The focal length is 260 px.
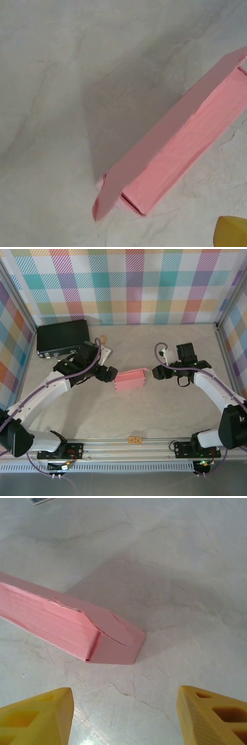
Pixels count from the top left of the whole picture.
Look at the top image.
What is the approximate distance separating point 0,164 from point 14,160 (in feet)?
0.052

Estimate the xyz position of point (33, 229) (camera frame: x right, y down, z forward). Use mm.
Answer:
(-96, 113, 267)

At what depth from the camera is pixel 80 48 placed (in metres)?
0.338

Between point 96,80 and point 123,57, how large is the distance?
49 millimetres

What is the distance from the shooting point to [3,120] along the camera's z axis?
29.8 centimetres

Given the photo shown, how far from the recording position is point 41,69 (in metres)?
0.323

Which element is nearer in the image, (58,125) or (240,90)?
(240,90)

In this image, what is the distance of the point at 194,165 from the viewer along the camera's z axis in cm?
31.1

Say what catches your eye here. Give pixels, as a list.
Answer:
- paper box [182, 135]

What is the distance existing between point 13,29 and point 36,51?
0.046 metres

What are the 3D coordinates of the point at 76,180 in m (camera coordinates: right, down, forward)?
(-0.053, 0.064, 0.288)

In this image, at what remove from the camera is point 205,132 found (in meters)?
0.214

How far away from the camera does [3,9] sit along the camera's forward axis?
1.121ft

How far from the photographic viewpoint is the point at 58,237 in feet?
0.880

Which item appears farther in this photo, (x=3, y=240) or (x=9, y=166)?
(x=9, y=166)

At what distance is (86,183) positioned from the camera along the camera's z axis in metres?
0.289

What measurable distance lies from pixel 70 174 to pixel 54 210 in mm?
42

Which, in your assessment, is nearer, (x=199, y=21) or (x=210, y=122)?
(x=210, y=122)
